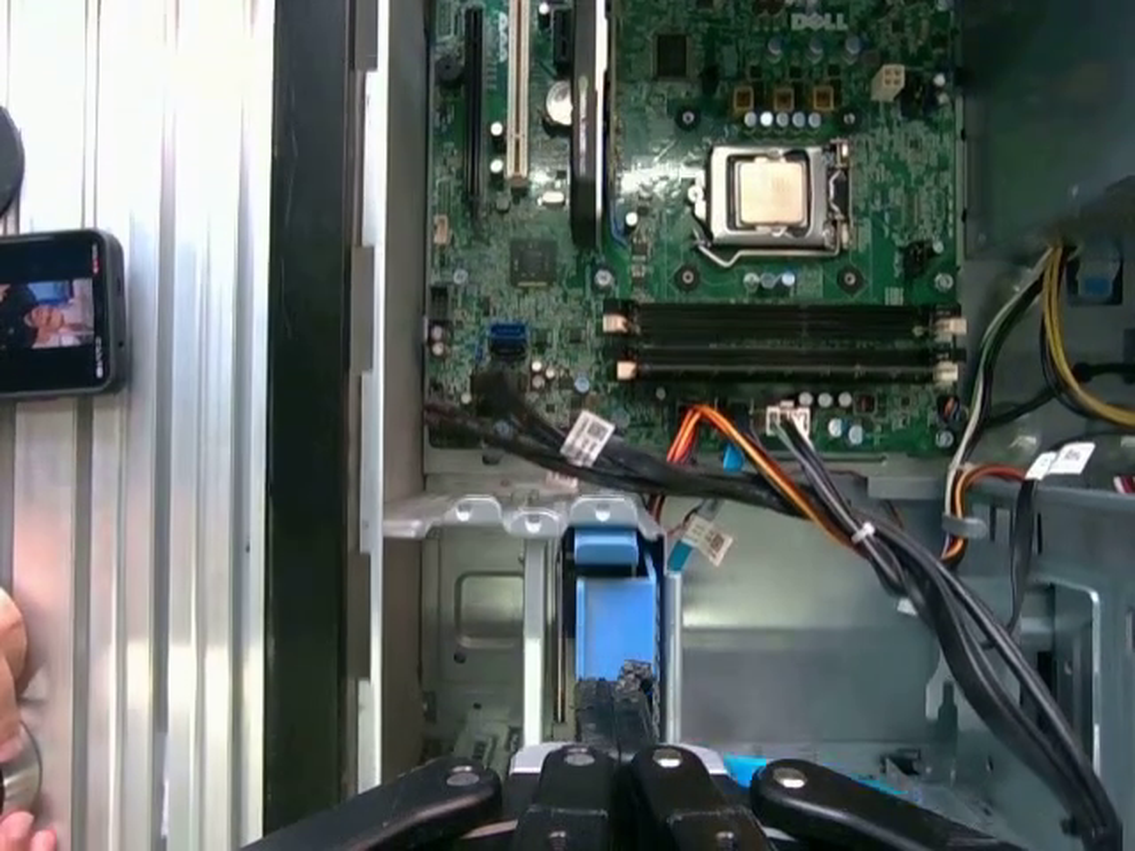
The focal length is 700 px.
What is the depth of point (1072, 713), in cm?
30.7
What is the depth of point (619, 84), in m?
0.327
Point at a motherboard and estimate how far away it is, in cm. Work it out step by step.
Position in the image: (696, 199)
Edge pixels: (431, 227), (956, 227)
Size in pixels = 956 - 431 = 525 px
Real size ≈ 24.4 cm
Depth = focal length · real size / size in pixels = 700 · 24.4 / 525 = 32.5 cm
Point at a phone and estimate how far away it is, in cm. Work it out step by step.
Position in the image: (61, 279)
Edge pixels: (62, 233), (62, 396)
Size in pixels = 396 - 233 = 163 px
Real size ≈ 7.8 cm
Depth = focal length · real size / size in pixels = 700 · 7.8 / 163 = 33.5 cm
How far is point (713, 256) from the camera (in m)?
0.321
